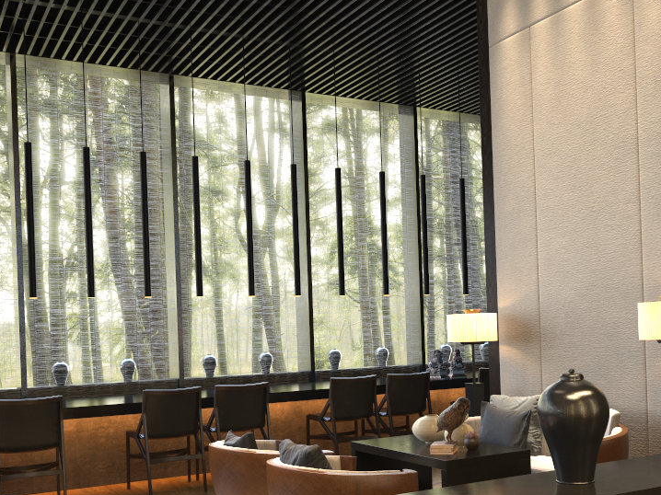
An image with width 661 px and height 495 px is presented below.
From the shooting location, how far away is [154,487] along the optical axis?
260 inches

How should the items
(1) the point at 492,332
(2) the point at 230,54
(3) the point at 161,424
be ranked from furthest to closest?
(2) the point at 230,54 → (3) the point at 161,424 → (1) the point at 492,332

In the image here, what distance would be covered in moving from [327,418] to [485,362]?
375 cm

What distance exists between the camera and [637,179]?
16.6 feet

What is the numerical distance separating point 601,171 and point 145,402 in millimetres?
3731

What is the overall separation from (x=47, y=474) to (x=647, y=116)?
4.76 meters

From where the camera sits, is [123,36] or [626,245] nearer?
[626,245]

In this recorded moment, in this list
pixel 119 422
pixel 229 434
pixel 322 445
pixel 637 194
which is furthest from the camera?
pixel 322 445

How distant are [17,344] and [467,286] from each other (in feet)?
15.0

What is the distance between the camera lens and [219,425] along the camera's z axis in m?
6.55

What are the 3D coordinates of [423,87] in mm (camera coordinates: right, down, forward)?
(1045, -1781, 9336)

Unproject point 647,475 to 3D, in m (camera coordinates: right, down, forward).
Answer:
(1.42, 1.01, 3.49)

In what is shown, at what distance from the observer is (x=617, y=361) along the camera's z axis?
513 centimetres

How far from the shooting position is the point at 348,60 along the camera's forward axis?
27.9ft

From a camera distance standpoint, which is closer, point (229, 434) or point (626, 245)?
point (229, 434)

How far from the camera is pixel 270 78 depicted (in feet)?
29.4

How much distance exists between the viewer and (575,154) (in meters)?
5.55

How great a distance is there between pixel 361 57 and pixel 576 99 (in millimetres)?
3178

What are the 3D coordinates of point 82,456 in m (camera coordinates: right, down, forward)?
(-2.05, 1.73, 6.74)

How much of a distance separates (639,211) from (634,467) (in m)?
1.91

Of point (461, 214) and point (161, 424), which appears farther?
point (461, 214)

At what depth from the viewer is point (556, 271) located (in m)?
5.67

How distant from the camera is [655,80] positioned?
497 centimetres
